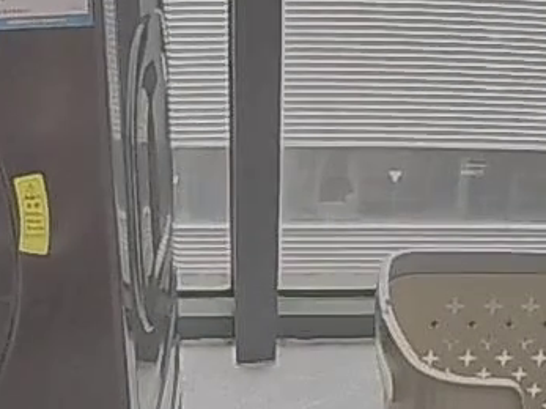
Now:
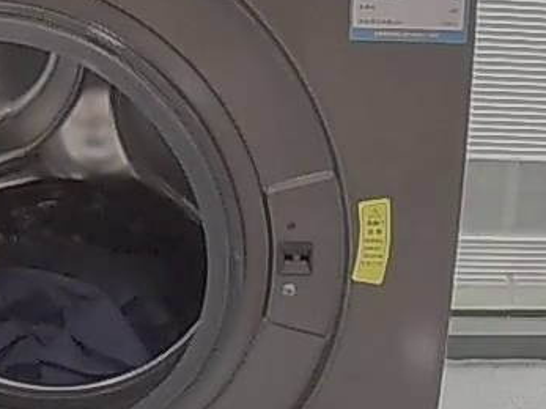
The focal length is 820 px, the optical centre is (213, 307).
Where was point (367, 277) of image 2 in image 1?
[33, 248]
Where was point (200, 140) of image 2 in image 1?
out of view
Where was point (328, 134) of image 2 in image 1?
out of view
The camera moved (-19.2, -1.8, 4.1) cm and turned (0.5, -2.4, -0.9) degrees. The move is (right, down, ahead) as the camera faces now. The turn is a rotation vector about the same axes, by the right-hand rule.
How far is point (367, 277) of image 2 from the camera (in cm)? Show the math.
Match in image 1: (33, 248)
Lens distortion: small
With the camera's turn undone = (33, 248) rotated by (-0.5, 2.4, 0.9) degrees = (70, 253)
Parallax in x = 70 - 367 = -297 px
Pixels from centre = 70 - 213 = -143 px
Depth = (focal length · move right - pixels from centre · move ahead) / parallax = (820 · (-19.2) - (-143) · 4.1) / (-297) = (-15744 - (-586.3)) / (-297) = -15157.7 / (-297) = 51.0 cm
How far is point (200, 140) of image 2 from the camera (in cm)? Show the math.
Match in image 1: out of view, so can't triangulate
Depth ≈ 48.4 cm
